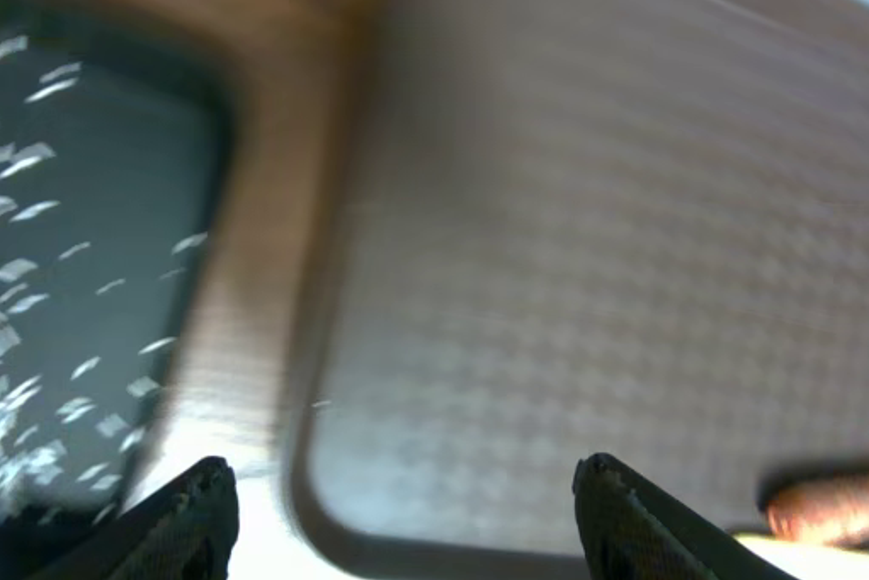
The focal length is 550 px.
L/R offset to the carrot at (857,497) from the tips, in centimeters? right: 22.5
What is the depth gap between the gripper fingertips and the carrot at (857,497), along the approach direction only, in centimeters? 12.7
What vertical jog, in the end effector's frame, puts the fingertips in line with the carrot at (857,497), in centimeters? down: 13.8
